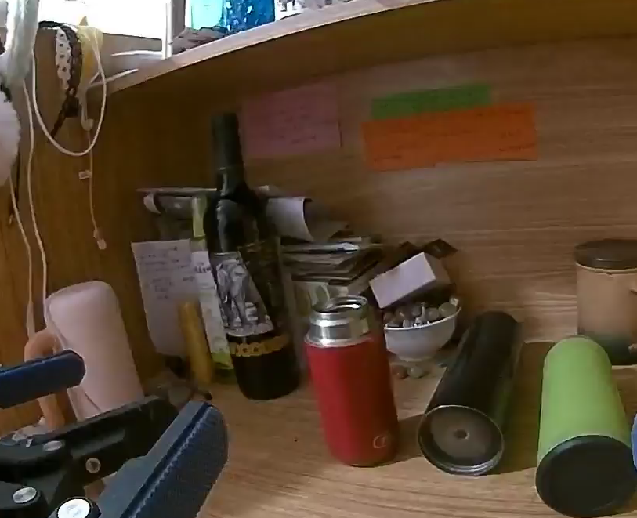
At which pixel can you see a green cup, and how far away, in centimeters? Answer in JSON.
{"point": [581, 426], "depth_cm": 24}
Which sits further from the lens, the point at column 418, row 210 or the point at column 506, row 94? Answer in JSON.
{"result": "point at column 418, row 210"}
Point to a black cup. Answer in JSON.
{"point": [472, 391]}
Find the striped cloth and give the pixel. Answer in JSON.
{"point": null}
